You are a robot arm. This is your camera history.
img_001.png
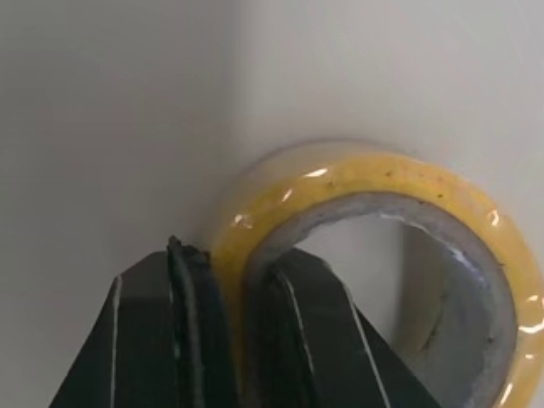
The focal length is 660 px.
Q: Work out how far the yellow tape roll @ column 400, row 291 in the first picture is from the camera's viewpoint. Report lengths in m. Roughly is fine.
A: 0.11 metres
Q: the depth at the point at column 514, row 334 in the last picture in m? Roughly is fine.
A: 0.10 metres
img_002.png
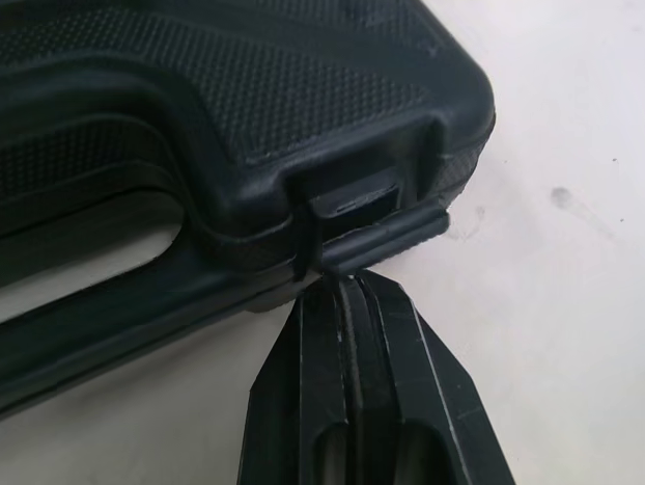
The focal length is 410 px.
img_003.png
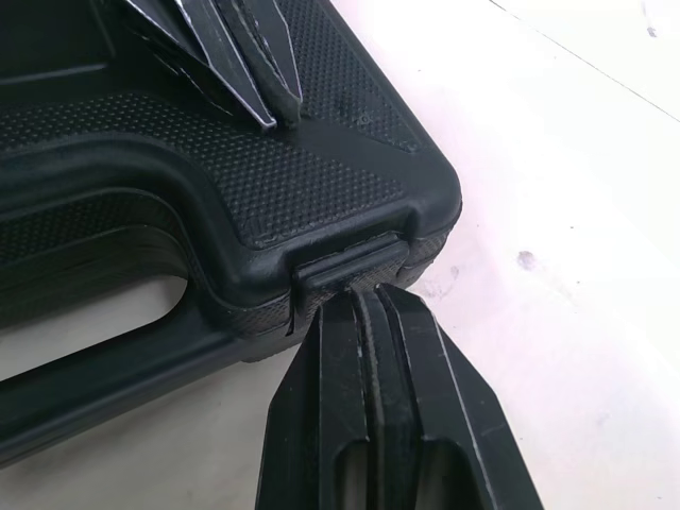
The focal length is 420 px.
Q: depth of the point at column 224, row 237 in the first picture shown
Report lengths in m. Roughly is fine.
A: 0.09 metres
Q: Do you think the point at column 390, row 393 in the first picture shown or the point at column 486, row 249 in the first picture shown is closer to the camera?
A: the point at column 390, row 393 in the first picture shown
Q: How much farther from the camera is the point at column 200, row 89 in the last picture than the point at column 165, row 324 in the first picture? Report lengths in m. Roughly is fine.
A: 0.02 metres
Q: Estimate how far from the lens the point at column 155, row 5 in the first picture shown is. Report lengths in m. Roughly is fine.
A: 0.09 metres
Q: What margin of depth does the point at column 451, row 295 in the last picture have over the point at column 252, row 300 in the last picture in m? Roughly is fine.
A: 0.06 metres
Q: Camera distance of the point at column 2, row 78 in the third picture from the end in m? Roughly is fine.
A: 0.09 metres
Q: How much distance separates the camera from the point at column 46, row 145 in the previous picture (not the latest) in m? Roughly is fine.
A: 0.08 metres
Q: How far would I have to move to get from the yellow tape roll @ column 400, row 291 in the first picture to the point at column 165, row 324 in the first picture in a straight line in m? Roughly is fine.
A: 0.04 metres
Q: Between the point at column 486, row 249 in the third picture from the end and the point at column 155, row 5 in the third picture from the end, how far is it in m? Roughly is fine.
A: 0.05 metres
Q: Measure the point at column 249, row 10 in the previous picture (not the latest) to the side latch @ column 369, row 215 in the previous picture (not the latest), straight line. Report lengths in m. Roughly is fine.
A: 0.05 metres
